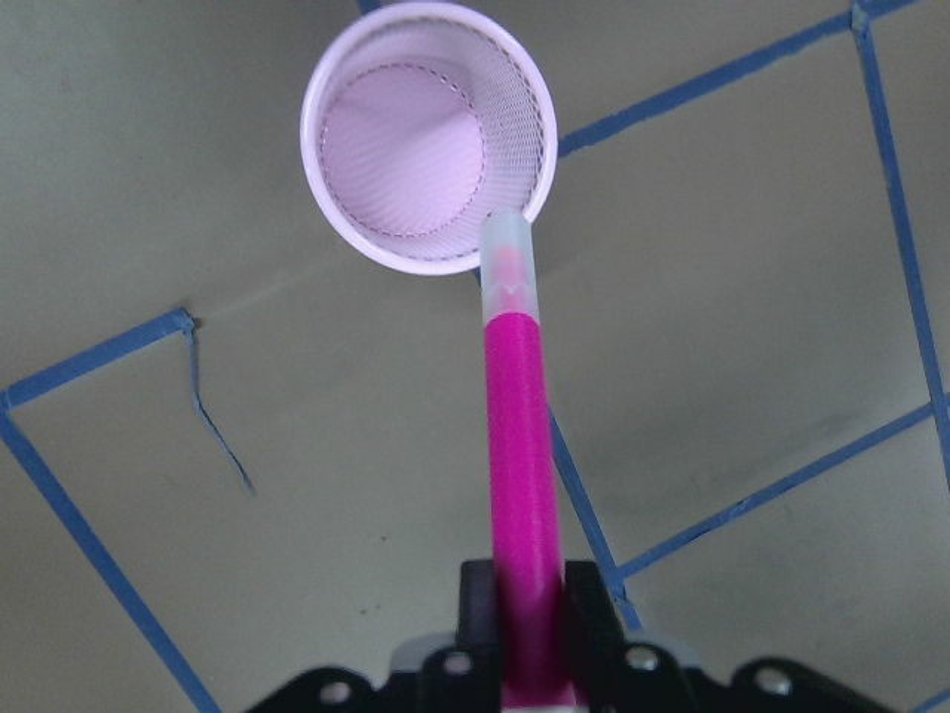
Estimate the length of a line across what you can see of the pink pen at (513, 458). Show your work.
True span ≈ 1.5 cm
Endpoints: (490, 460), (551, 457)
Span in the image = √((551 − 490)² + (460 − 457)²) = 61 px
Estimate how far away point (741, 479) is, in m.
0.425
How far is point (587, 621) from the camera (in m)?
0.129
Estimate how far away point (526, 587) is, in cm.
14.8
